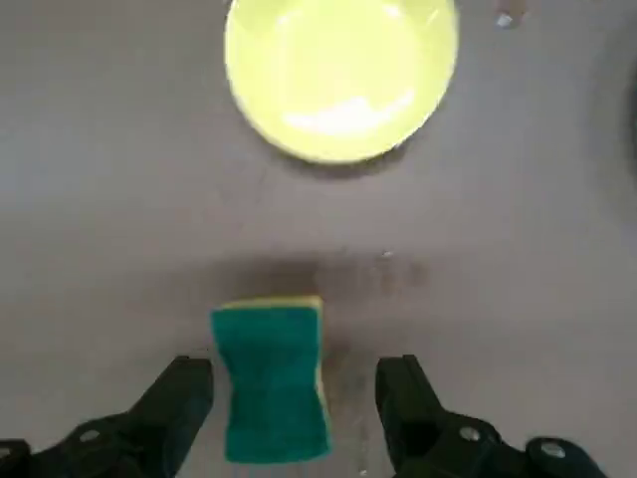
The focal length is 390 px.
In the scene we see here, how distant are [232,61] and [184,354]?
0.19 m

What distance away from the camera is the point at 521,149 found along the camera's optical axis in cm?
24.2

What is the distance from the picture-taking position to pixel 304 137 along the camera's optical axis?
0.22 metres

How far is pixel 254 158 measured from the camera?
25.0 cm

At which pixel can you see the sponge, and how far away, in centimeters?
(273, 383), 23.7 centimeters

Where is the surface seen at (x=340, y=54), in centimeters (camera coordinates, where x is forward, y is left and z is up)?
(23.2, -1.2, 11.4)

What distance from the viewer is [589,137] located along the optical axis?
23.9 centimetres

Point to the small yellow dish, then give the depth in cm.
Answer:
(342, 74), 23.3 cm

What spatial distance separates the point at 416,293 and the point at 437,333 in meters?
0.03

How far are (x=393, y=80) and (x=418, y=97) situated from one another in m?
0.02

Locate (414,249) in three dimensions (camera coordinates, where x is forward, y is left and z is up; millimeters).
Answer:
(252, -61, -4)

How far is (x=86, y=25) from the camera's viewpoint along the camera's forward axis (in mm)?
246

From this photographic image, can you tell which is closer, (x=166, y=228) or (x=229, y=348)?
(x=229, y=348)

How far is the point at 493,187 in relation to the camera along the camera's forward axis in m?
0.24

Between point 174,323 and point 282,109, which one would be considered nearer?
point 282,109

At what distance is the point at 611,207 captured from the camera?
24.3 cm

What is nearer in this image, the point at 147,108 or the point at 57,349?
the point at 147,108

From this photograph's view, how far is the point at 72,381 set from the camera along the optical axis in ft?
0.90

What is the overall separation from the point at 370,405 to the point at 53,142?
280 millimetres
